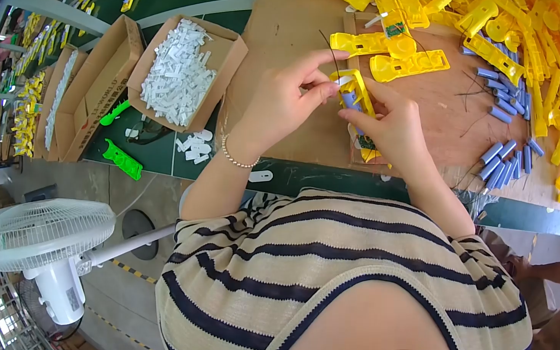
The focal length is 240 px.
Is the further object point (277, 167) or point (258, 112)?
point (277, 167)

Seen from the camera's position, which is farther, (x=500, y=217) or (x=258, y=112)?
(x=500, y=217)

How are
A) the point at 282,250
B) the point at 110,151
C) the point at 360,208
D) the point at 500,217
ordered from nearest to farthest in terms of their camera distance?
the point at 282,250 → the point at 360,208 → the point at 500,217 → the point at 110,151

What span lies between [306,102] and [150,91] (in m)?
0.385

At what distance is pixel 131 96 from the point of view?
44.2 cm

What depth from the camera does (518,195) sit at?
32.7 centimetres

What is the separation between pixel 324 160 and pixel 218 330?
0.337m

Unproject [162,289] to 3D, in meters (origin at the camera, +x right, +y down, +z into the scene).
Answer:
(-0.129, 0.118, 0.206)

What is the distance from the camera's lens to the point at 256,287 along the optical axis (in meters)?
0.198

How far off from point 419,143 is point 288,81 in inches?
6.73

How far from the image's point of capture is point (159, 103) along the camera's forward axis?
1.440 ft

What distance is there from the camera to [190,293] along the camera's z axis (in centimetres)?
19.2

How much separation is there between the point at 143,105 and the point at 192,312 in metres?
0.458

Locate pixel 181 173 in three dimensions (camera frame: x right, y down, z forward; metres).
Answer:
(-0.223, -0.006, 0.494)

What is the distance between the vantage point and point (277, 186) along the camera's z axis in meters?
0.456

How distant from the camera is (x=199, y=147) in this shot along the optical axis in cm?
47.5

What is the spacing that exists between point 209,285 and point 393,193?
362 mm

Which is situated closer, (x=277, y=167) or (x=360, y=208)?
(x=360, y=208)

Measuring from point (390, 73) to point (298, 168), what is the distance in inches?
9.77

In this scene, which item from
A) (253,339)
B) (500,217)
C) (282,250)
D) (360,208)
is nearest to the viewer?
(253,339)

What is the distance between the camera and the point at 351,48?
14.10 inches

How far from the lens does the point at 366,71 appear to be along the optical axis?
0.373 metres

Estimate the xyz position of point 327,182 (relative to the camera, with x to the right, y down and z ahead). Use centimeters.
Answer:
(8.8, 1.4, 43.3)
